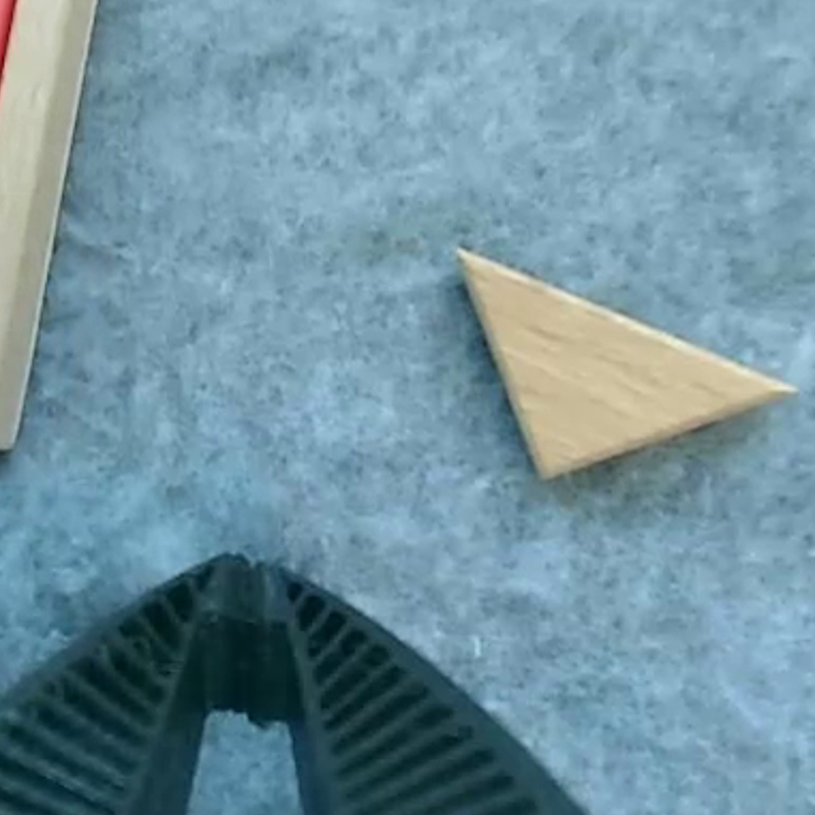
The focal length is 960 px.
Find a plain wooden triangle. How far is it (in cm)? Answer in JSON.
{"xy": [606, 371], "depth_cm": 12.7}
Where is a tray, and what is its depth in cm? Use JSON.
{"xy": [52, 163], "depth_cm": 15.3}
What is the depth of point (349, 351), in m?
0.142
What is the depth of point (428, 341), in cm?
14.0
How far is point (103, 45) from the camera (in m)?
0.161
